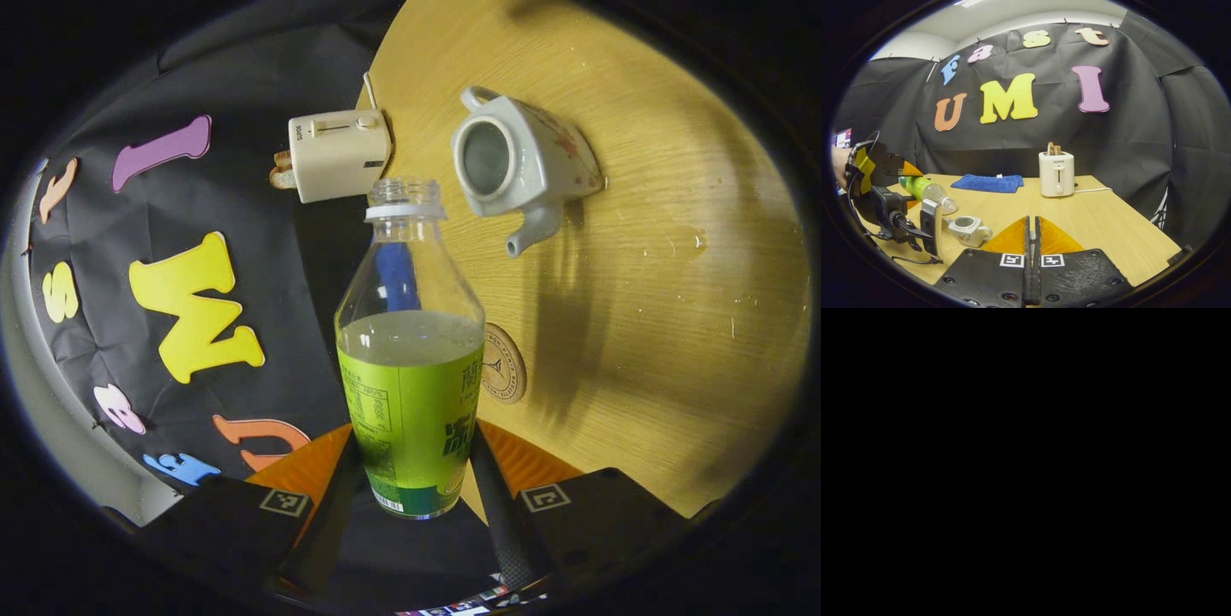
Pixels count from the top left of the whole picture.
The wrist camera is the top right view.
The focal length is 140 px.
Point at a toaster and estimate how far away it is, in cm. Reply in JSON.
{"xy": [1056, 173], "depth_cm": 46.8}
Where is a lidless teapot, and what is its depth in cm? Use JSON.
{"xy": [969, 230], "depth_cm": 20.4}
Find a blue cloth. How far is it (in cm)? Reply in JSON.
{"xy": [987, 183], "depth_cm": 65.4}
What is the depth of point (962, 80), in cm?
79.3
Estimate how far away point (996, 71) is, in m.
0.698
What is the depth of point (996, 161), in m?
0.796
